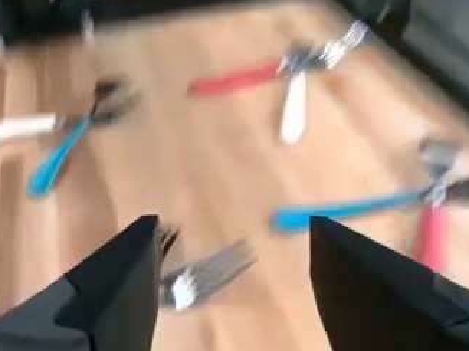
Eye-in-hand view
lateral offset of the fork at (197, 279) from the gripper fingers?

Left: 0.9 cm

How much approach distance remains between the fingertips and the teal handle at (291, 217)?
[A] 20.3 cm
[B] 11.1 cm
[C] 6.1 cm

A

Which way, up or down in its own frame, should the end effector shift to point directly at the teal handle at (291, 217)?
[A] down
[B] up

A

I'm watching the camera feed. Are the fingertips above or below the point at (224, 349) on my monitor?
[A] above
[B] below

A

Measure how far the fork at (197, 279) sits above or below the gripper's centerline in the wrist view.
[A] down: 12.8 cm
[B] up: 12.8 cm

A

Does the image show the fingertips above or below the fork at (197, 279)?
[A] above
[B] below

A

